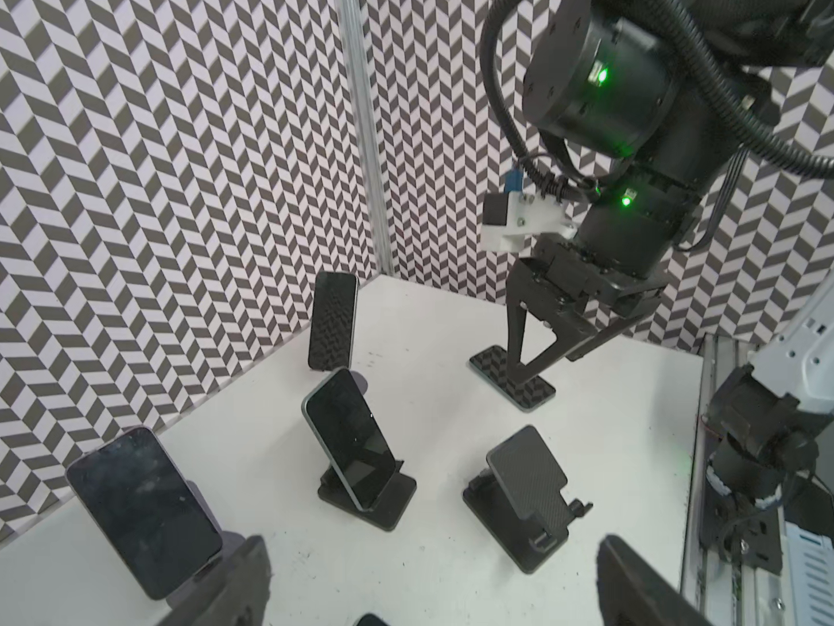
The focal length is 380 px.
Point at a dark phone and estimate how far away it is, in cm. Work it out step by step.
Location: (335, 286)
Edge pixels: (311, 319), (353, 323)
Apparent size = √((353 - 311)² + (323 - 319)²) = 42 px
Real size ≈ 6.8 cm
Distance = focal length × real size / apparent size = 380 × 6.8 / 42 = 61.5 cm
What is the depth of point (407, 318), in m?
0.804
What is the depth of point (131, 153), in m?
0.519
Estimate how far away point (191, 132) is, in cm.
57.5
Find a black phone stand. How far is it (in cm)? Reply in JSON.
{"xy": [400, 487], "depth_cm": 49.2}
